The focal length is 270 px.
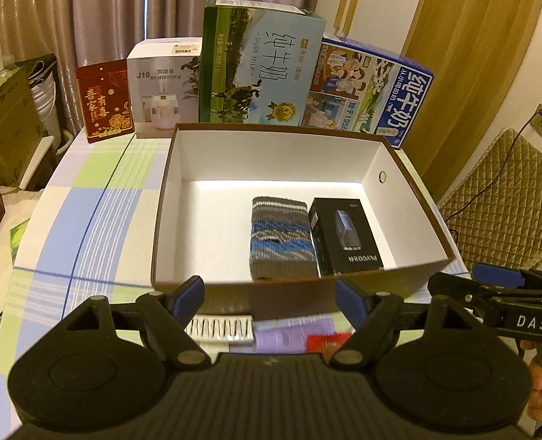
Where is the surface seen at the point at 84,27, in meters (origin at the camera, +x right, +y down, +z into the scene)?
(-0.939, -0.965, 0.832)

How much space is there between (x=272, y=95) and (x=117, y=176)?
1.050ft

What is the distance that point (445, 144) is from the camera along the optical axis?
2.485 ft

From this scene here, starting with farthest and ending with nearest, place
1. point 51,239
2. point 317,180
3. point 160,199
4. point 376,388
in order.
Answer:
1. point 317,180
2. point 51,239
3. point 160,199
4. point 376,388

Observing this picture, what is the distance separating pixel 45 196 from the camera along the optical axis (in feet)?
1.175

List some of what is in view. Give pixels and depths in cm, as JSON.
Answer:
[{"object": "table", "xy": [97, 217], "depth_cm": 36.0}, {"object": "small carton", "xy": [344, 235], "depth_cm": 36.0}, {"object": "knitted pouch", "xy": [282, 239], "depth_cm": 36.7}, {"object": "open box", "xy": [414, 217], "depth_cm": 35.0}]

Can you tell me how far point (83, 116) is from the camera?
0.405m

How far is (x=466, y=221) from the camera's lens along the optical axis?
2.540 feet

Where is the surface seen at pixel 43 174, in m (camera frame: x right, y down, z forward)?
(-1.079, -0.209, 0.922)

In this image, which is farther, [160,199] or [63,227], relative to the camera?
[63,227]

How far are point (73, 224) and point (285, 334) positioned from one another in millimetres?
356

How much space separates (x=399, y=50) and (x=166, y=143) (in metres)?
0.595

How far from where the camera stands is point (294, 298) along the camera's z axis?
0.854 ft

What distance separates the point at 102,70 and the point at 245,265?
42.8cm

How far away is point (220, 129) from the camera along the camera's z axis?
365mm

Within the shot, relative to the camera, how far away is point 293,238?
370 millimetres

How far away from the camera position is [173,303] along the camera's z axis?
0.102 meters
